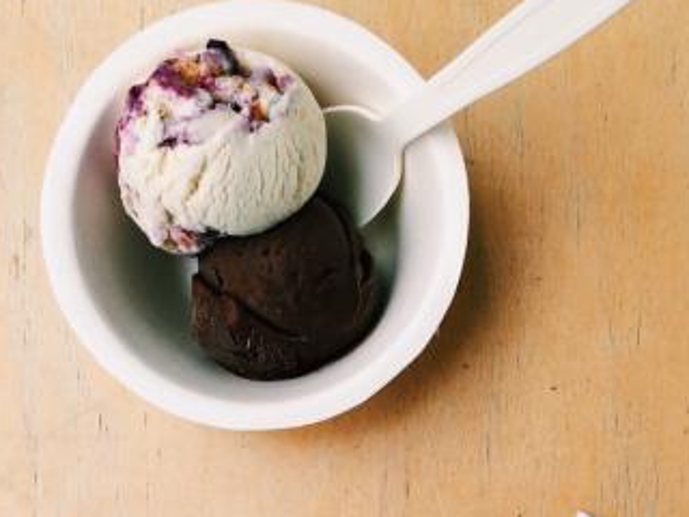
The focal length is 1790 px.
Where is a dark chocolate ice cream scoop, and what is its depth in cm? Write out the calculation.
Location: (287, 296)
Endpoints: (197, 341), (367, 253)
Size in the image = sqrt((367 - 197)^2 + (341 - 253)^2) = 191 px
Physical size: about 5.5 cm
Distance from the camera = focal length * physical size / size in the image = 1790 * 5.5 / 191 = 51.5 cm
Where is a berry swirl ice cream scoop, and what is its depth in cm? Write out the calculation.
Location: (218, 147)
Endpoints: (123, 205), (308, 89)
Size in the image = sqrt((308 - 123)^2 + (205 - 89)^2) = 218 px
Physical size: about 6.0 cm
Distance from the camera = focal length * physical size / size in the image = 1790 * 6.0 / 218 = 49.3 cm
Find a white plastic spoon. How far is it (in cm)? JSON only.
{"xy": [504, 54], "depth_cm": 49.5}
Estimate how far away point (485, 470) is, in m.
0.574
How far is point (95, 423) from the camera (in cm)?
56.6
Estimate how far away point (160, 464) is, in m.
0.566
